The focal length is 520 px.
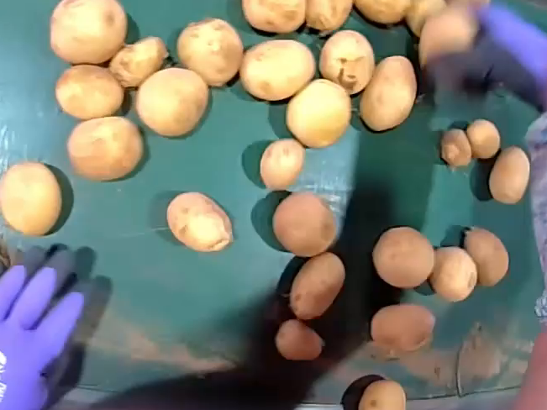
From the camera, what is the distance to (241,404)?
46.6 centimetres

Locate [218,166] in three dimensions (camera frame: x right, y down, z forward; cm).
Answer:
(-4.9, -3.4, 45.8)

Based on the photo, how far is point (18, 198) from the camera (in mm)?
363

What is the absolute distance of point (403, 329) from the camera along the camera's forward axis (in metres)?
0.468

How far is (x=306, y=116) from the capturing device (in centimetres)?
44.3

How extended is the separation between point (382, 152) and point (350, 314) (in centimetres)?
15.8

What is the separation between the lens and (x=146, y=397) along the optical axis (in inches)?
17.32

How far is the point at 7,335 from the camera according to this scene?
326 millimetres

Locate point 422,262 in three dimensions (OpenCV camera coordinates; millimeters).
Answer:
(142, 54, 471)

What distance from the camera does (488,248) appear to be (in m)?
0.502

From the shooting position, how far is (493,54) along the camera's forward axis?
372 mm

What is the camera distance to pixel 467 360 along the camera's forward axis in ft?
1.810

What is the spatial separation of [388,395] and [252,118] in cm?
30.0

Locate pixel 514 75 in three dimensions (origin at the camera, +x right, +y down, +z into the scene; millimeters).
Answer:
(197, -94, 369)
